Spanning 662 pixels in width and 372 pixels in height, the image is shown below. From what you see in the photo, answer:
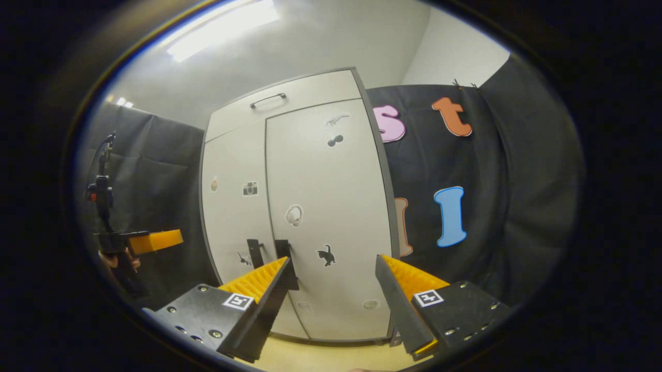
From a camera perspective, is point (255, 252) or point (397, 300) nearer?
point (397, 300)

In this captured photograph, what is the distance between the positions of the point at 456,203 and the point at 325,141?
607 millimetres

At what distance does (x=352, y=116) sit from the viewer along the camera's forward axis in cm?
35.0

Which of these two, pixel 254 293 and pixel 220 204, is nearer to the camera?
pixel 254 293

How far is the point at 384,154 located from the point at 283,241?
1.008 ft

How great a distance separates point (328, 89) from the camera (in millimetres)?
379

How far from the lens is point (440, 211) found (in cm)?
58.3

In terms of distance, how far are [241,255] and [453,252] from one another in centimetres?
80.0

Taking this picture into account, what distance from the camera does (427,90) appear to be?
682 millimetres

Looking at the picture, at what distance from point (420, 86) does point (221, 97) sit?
4.834 feet

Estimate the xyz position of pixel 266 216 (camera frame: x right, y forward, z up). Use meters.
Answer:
(-0.156, 0.367, -0.072)

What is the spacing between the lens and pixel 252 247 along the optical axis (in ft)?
1.211

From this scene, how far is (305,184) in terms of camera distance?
0.354 metres

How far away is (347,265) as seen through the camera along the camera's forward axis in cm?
31.7

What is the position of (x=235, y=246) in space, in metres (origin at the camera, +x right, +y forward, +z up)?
(-0.265, 0.378, -0.176)

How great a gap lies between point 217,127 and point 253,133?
0.189 m

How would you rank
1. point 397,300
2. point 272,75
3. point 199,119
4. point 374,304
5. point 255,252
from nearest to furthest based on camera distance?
point 397,300
point 374,304
point 255,252
point 199,119
point 272,75

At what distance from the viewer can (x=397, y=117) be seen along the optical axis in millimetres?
707

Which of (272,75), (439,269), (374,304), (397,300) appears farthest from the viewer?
(272,75)

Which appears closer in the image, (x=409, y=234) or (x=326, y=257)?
(x=326, y=257)

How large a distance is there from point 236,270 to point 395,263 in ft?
1.521

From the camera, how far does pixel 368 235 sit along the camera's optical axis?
311 mm

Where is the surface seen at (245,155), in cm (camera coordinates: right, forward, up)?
(-23.2, 39.6, 10.6)
